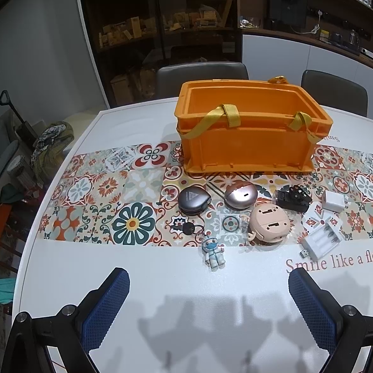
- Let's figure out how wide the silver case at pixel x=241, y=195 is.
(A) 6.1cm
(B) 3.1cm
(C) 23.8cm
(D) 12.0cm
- A
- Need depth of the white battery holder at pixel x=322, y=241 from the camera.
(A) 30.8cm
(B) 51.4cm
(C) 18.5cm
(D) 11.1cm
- A
